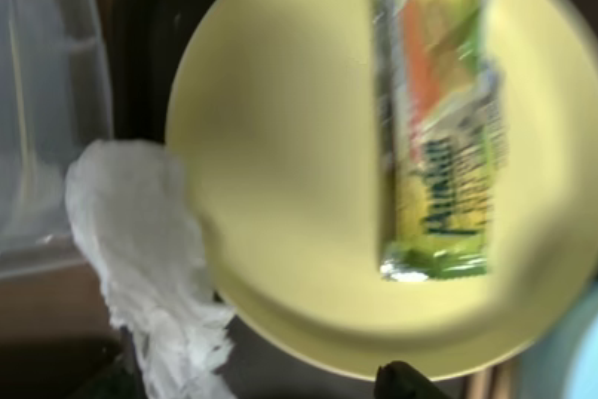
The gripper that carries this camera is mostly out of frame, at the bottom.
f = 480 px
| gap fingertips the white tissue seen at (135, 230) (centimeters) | 8.3 |
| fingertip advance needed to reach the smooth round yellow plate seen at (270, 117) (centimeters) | 13.3 |
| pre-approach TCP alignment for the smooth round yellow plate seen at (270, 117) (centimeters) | right 0.8; up 2.0 |
